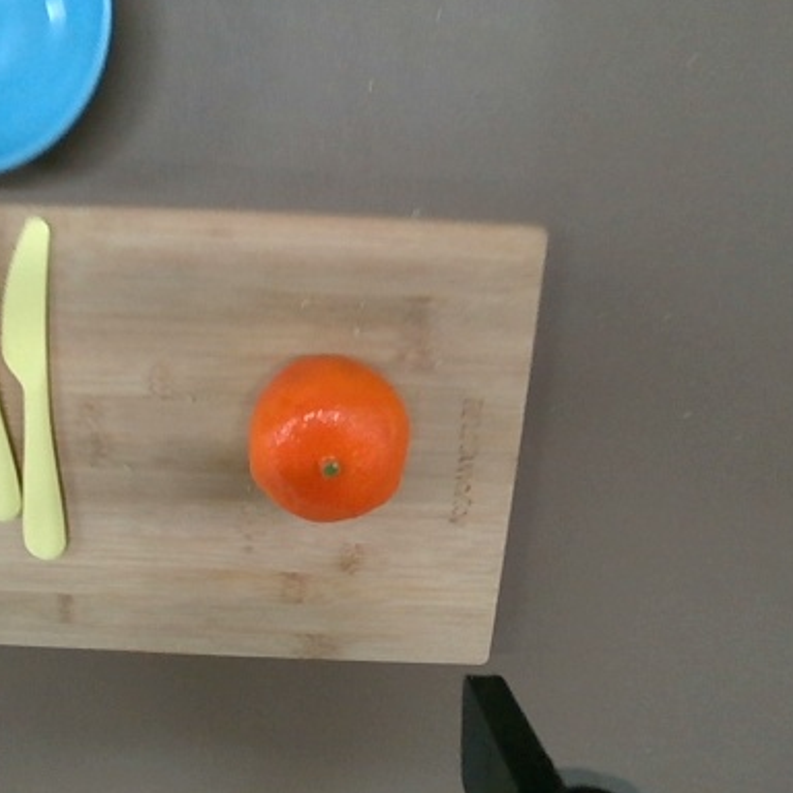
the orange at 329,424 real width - 6.9 cm.
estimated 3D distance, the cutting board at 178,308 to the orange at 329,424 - 9.5 cm.
